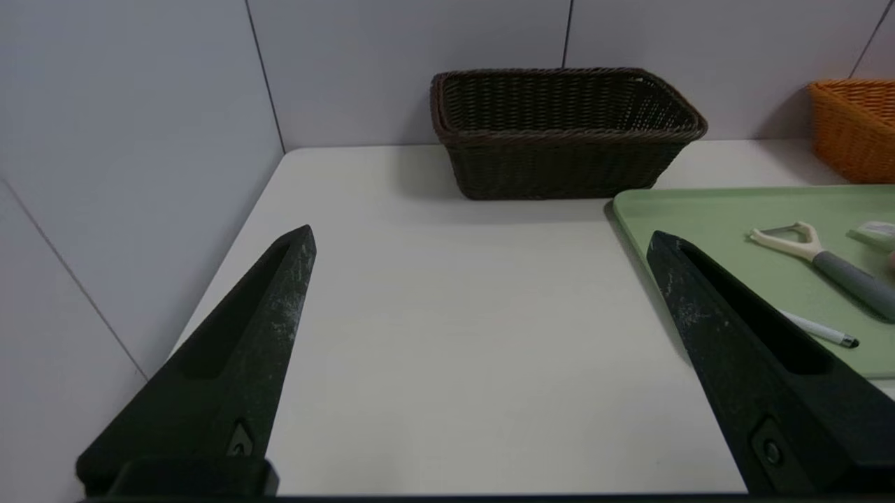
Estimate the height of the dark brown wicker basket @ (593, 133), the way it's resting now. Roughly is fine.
about 10 cm

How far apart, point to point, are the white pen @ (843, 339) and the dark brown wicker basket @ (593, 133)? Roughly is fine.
about 28 cm

